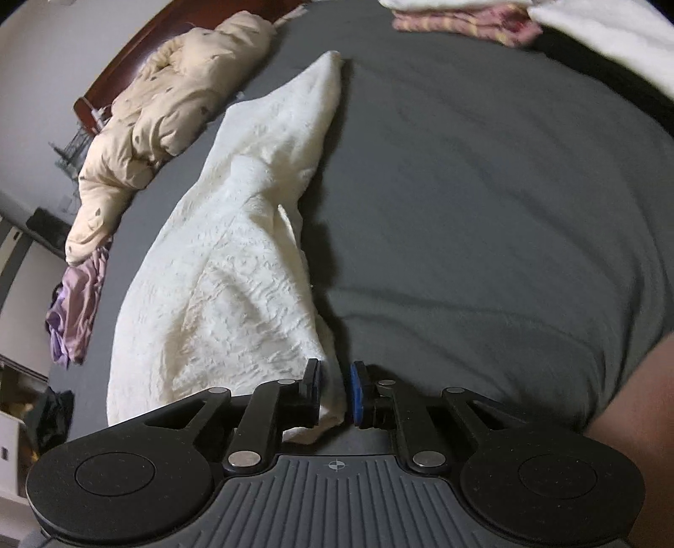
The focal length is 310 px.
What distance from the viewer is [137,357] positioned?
0.200 meters

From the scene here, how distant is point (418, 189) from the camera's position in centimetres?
21.2

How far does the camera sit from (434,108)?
24.5cm

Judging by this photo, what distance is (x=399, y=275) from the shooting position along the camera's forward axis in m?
0.188

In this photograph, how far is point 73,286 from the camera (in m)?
0.511

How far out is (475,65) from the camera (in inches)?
9.62

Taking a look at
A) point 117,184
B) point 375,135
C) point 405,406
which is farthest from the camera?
point 117,184

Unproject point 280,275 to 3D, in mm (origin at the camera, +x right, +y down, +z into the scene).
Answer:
(-35, -10, 194)

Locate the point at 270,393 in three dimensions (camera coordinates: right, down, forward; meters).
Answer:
(-0.019, 0.030, 0.087)

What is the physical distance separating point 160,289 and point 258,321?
106 mm

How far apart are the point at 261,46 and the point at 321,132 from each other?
76.0cm

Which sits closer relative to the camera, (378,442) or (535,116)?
(378,442)

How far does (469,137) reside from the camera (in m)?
0.208

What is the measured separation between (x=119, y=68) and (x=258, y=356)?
2154 mm

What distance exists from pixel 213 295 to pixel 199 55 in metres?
0.829

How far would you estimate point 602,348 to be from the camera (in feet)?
0.353

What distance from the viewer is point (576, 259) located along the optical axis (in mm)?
132

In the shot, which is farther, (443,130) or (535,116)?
(443,130)

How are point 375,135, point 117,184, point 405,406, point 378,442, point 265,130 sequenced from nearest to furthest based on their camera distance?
point 405,406 < point 378,442 < point 375,135 < point 265,130 < point 117,184

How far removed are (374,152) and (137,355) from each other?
0.848 ft

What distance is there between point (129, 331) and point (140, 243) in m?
0.363

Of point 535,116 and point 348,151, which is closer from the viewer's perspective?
point 535,116

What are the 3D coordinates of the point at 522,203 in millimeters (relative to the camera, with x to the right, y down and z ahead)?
(114, -54, 163)
